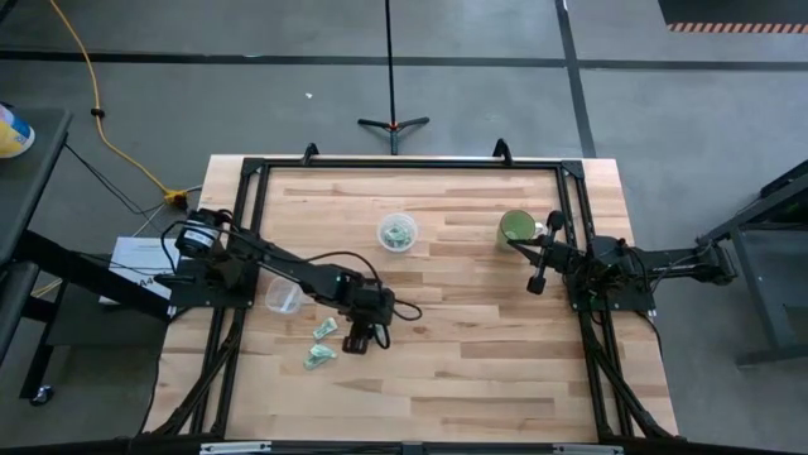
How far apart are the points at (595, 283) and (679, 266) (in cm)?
16.9
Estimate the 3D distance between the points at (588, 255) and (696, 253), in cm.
25.2
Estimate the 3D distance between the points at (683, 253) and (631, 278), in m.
0.13
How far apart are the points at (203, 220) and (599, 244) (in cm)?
73.1
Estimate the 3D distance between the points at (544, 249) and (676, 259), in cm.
27.1
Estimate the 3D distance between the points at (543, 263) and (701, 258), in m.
0.33
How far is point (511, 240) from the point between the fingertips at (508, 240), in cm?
1.0
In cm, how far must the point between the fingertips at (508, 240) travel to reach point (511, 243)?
1.2
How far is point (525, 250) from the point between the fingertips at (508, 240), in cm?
4.5
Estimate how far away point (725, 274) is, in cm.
86.8
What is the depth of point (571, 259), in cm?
85.8
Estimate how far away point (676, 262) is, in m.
0.85
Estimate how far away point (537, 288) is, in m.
0.86
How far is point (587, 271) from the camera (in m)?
0.85
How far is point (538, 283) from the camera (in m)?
0.86
